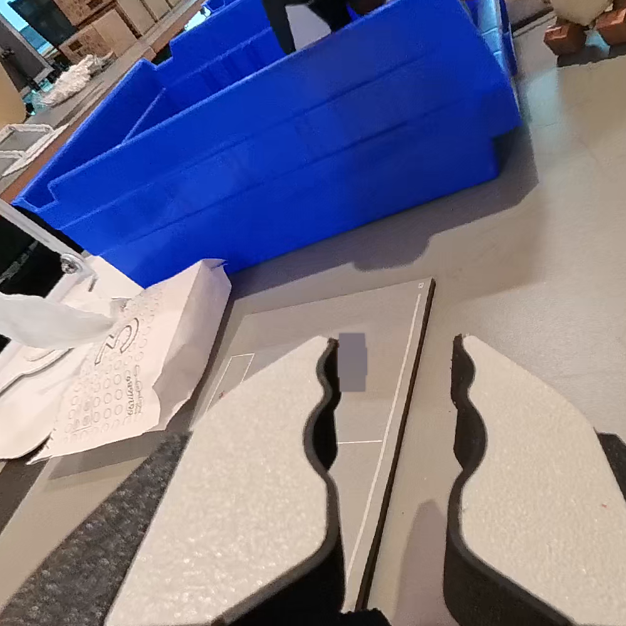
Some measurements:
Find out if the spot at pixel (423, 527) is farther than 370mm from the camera No
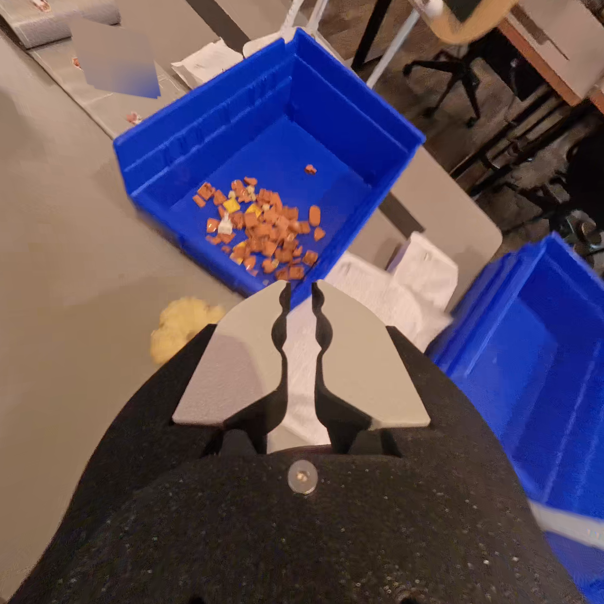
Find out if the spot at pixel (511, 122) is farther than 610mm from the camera Yes
